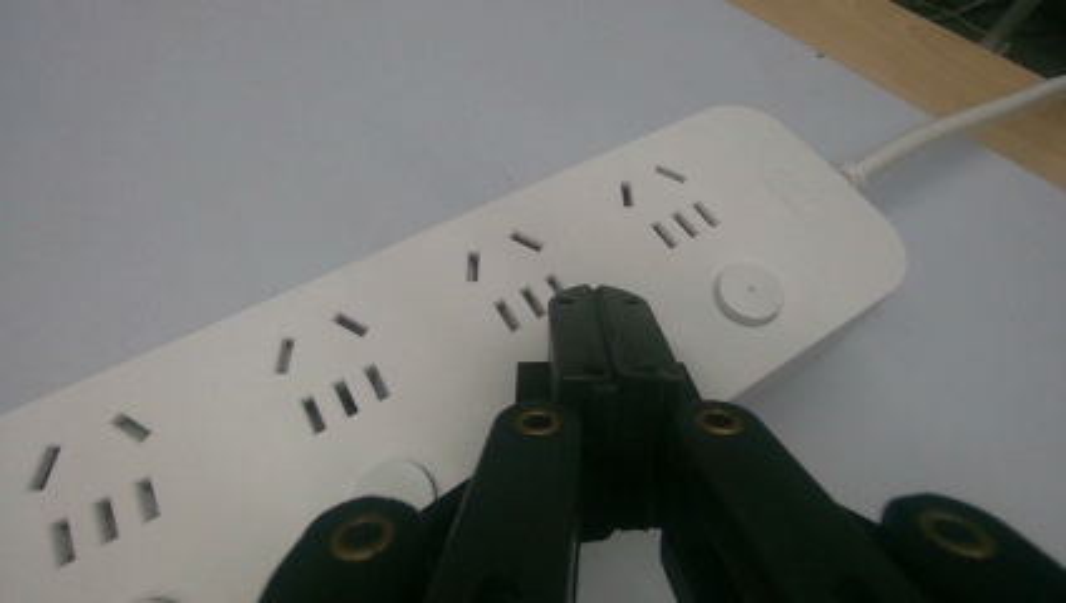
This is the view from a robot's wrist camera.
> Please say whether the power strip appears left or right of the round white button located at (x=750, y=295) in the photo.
left
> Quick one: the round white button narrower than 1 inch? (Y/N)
Y
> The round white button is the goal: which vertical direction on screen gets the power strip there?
up
